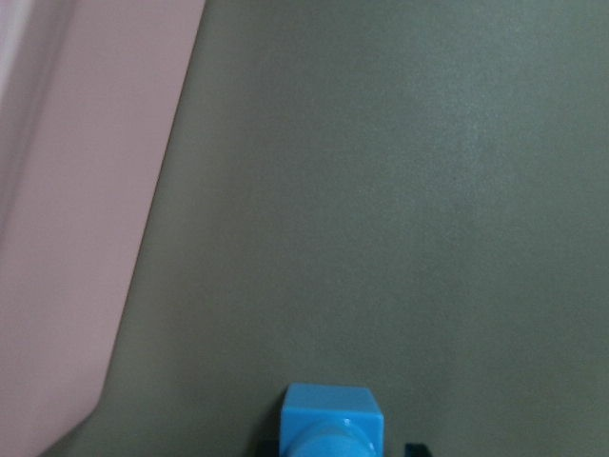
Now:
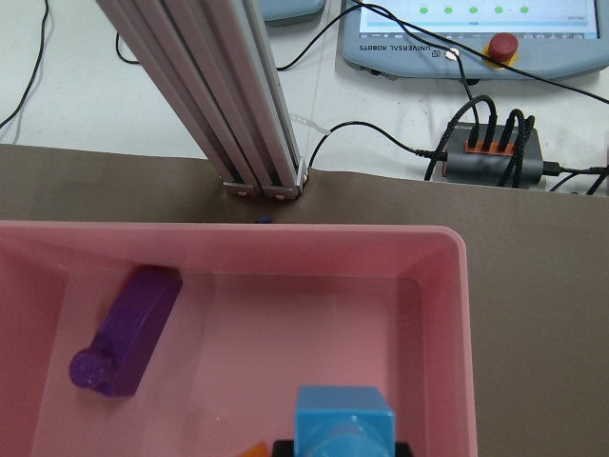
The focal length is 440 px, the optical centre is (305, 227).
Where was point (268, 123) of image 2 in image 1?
out of view
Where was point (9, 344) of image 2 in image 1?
out of view
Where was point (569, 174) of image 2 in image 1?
out of view
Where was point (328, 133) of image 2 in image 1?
out of view
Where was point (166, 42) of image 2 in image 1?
out of view
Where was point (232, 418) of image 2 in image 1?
out of view
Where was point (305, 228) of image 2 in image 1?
out of view
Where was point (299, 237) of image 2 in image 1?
out of view
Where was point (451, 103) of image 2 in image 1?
out of view
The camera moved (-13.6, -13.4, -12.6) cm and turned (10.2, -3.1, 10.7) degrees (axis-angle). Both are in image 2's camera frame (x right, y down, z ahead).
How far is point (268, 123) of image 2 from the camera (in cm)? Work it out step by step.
Match in image 1: out of view, so can't triangulate
Depth: about 26.3 cm
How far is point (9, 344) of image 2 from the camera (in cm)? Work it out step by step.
Match in image 1: out of view, so can't triangulate
Depth: about 32.3 cm
